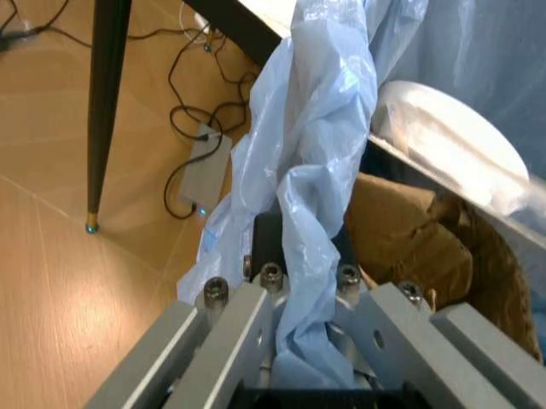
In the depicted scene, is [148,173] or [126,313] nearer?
[126,313]

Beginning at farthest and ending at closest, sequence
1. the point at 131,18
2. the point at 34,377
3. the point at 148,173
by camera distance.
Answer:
the point at 131,18
the point at 148,173
the point at 34,377

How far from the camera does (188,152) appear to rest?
3.452 feet

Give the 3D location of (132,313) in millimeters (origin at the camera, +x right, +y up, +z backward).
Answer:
(-408, -236, -811)

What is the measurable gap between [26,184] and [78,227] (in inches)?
6.69

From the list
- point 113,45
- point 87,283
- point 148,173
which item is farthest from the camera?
point 148,173

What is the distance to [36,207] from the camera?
2.625 ft

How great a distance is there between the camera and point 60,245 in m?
0.79

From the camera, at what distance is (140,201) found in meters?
0.92

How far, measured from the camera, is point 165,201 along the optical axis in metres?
0.96

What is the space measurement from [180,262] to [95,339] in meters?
0.28

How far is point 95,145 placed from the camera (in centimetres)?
58.2

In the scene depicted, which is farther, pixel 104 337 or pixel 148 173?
pixel 148 173

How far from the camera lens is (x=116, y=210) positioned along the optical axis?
2.902 ft

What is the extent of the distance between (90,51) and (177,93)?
319 millimetres

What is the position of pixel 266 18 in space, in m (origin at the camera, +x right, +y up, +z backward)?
(-0.005, 0.130, -0.257)

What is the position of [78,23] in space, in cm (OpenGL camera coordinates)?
(-73.0, 51.5, -104.0)

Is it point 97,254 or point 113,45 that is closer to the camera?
point 113,45

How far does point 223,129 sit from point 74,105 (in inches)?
20.33

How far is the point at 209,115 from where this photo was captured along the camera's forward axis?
1150mm

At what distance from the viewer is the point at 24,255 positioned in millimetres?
754

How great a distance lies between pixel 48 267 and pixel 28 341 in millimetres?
145

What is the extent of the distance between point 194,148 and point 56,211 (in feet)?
1.45
